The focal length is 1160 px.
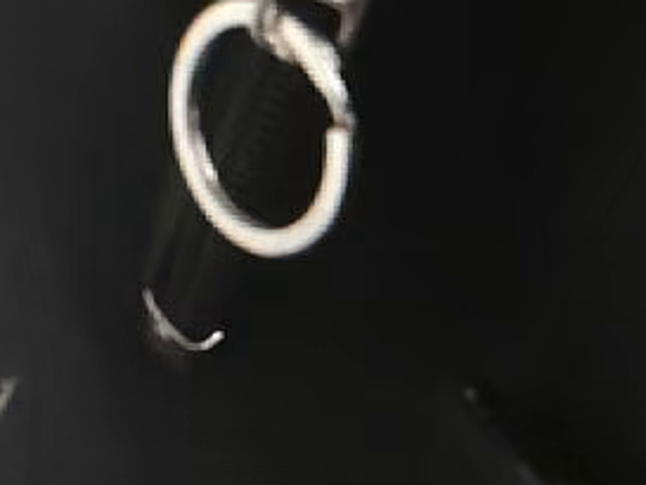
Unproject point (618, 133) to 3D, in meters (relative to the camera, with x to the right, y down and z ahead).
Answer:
(0.024, -0.009, 0.099)

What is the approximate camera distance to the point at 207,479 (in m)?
0.140

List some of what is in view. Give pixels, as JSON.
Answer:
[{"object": "round metal ring", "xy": [261, 128]}]

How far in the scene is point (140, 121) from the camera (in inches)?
5.18

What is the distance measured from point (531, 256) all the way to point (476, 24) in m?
0.022

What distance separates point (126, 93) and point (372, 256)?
3.6cm

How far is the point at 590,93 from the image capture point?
0.323ft

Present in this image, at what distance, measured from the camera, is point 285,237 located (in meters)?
0.115

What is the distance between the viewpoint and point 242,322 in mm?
129

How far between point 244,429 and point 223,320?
0.013m

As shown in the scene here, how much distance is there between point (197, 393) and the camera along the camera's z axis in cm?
13.7

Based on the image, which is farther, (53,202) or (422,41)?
(53,202)

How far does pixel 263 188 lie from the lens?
0.118m

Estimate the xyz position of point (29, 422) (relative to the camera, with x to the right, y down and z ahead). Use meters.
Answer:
(-0.027, 0.017, 0.107)

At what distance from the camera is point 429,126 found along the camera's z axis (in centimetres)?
10.7

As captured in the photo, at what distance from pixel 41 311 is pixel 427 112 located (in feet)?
0.228

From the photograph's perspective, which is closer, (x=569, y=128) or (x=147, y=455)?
(x=569, y=128)
